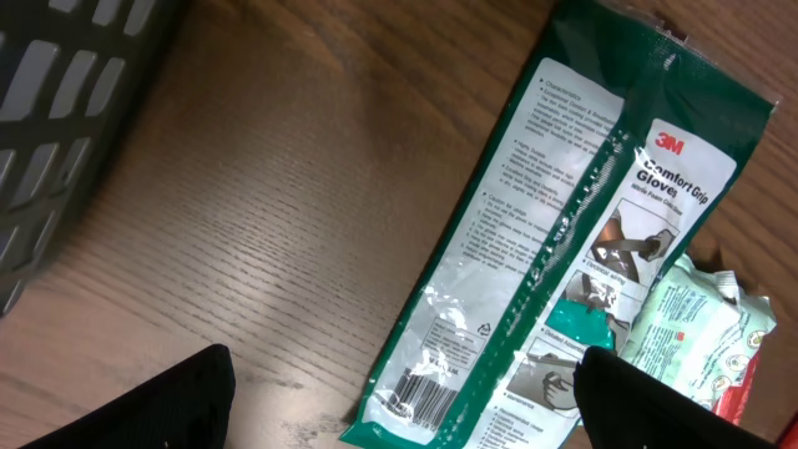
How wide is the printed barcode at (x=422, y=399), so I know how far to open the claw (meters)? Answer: Approximately 0.036 meters.
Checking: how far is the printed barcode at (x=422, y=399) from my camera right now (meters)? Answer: Approximately 0.251 meters.
